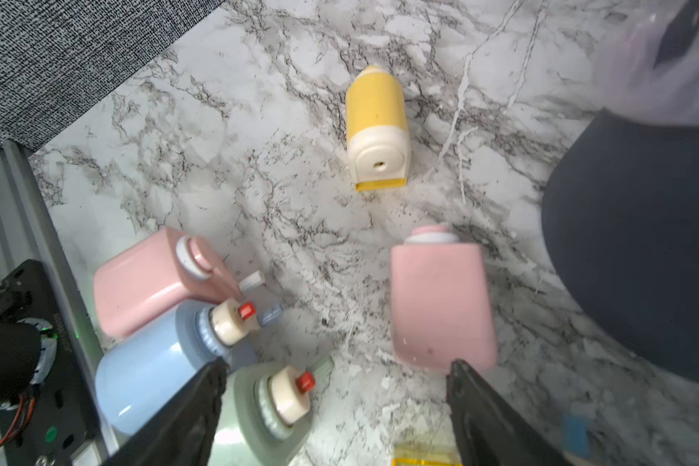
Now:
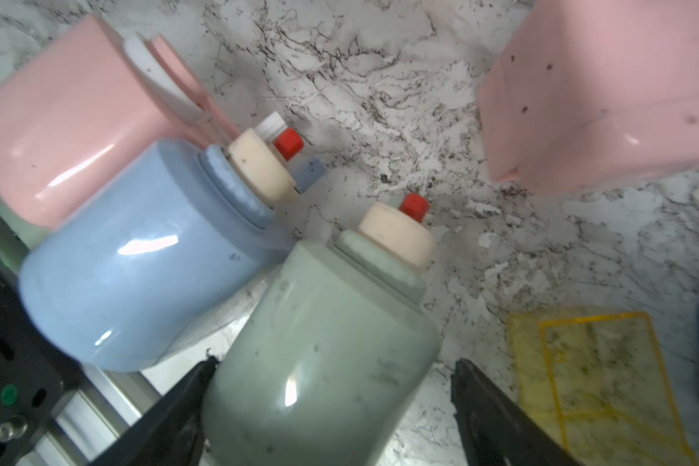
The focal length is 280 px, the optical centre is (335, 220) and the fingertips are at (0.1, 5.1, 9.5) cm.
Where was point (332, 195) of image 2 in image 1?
[288, 328]
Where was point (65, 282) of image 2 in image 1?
[116, 377]
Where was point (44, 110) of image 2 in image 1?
[130, 277]
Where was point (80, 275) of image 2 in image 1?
[123, 374]
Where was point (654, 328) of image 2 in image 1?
out of view
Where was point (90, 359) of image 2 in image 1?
[114, 421]
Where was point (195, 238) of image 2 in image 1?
[180, 366]
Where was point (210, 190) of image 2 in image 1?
[194, 340]
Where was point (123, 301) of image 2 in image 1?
[140, 391]
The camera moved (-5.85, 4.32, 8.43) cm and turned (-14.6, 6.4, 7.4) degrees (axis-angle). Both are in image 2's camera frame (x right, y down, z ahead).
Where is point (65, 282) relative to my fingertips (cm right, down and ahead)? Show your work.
In image 1: (116, 377)
Lens distortion: small, but non-square pixels can throw off triangulation
Depth by eye ≈ 7.7 cm
Right of the camera = (x - centre x) × depth / focal length = (65 - 335) × 7.7 / 280 = -7.4 cm
Down from the camera = (y - centre y) × depth / focal length = (282 - 220) × 7.7 / 280 = 1.7 cm
Offset = (right, down, depth) - fingertips = (-7.4, 1.7, 7.7) - (0.1, 5.1, 9.5) = (-7.5, -3.4, -1.8) cm
If I closed now, would that point be between the fingertips? no
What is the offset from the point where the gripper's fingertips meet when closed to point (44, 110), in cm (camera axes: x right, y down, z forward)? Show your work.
In image 1: (130, 277)
Lens distortion: small, but non-square pixels can throw off triangulation
Depth by eye ≈ 9.6 cm
Right of the camera ≈ -10.1 cm
Down from the camera ≈ -3.5 cm
Offset = (right, down, depth) - fingertips = (-10.1, -3.5, 9.6) - (0.1, 5.1, 9.5) = (-10.2, -8.6, 0.1) cm
If I closed now, would that point be between the fingertips? no
